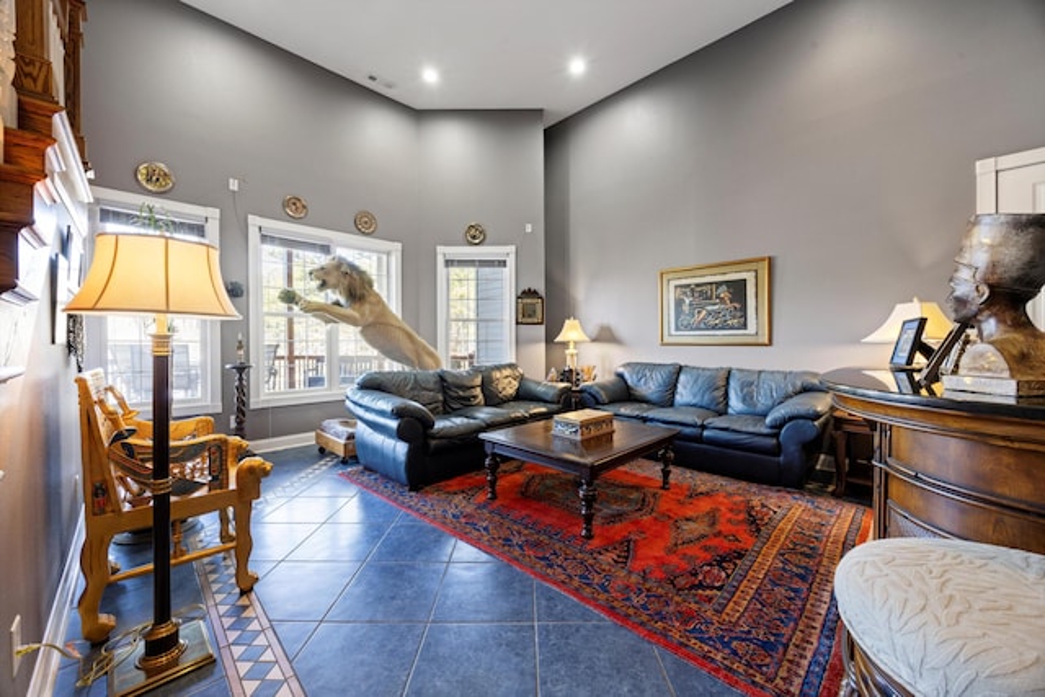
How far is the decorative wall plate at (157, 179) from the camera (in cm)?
369.3
